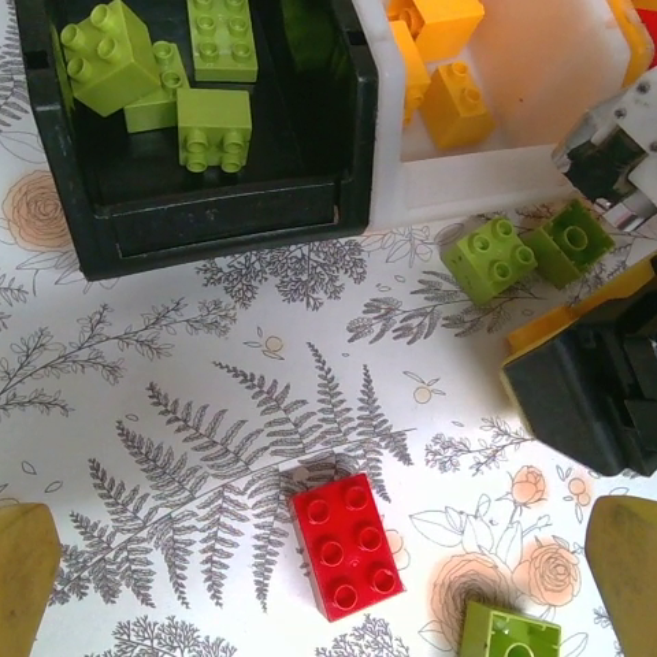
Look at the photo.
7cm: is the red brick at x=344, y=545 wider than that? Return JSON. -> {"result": false}
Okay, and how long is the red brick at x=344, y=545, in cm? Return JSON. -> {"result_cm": 4.8}
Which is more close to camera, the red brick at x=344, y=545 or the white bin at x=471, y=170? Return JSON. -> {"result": "red brick"}
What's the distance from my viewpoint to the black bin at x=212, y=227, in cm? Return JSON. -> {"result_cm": 21.3}
